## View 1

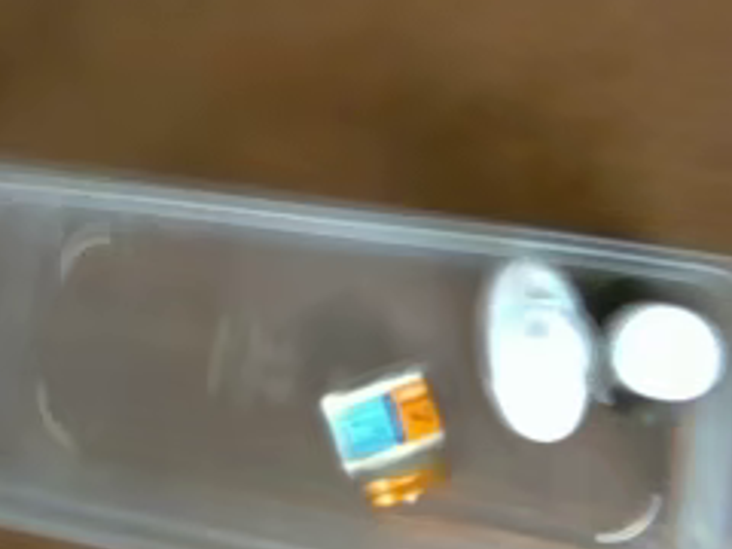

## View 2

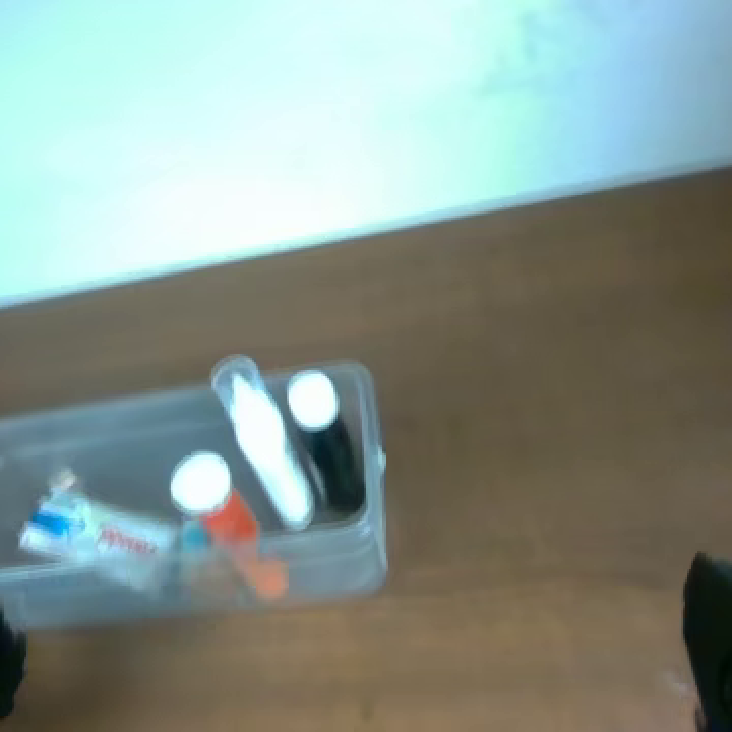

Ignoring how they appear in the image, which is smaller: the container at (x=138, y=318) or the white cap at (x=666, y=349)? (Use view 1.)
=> the white cap
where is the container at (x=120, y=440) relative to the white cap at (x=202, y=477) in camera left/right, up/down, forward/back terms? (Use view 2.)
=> left: 8.9 centimetres, up: 0.4 centimetres, forward: 14.7 centimetres
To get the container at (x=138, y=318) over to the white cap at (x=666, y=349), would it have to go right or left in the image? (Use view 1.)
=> right
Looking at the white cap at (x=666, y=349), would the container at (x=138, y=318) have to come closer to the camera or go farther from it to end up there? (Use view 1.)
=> closer
